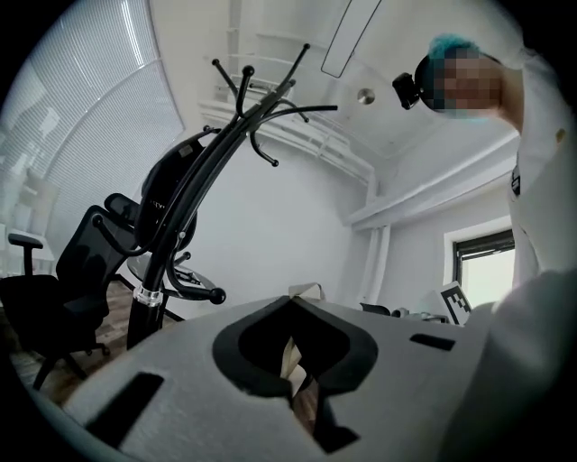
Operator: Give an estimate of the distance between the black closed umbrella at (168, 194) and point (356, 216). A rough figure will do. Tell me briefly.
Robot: A string stretched from the black closed umbrella at (168, 194) to point (356, 216) would measure 182 cm.
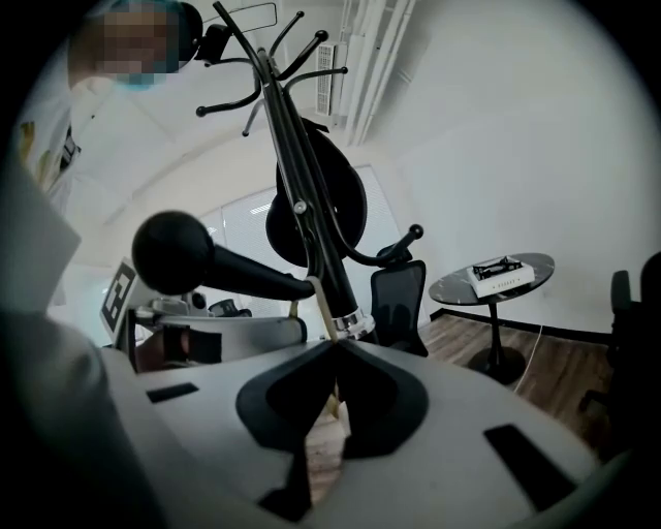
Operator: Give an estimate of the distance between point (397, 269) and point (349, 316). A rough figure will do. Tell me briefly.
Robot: A string stretched from point (397, 269) to point (349, 316) would measure 100 cm.
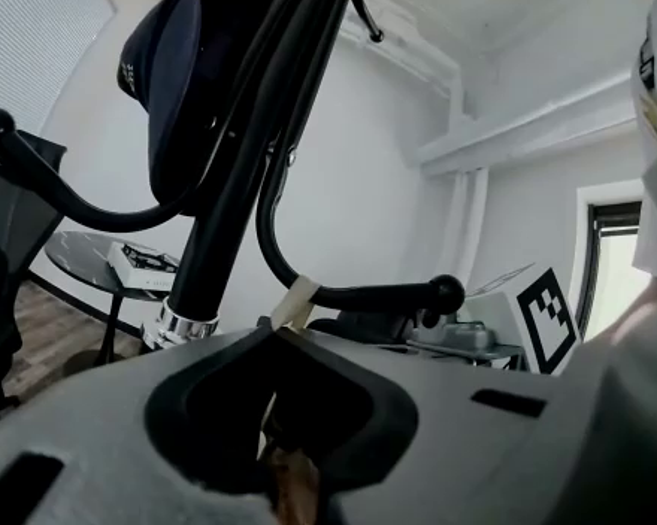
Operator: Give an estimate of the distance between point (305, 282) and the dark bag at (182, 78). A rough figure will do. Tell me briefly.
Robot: A string stretched from point (305, 282) to the dark bag at (182, 78) would measure 12 cm.
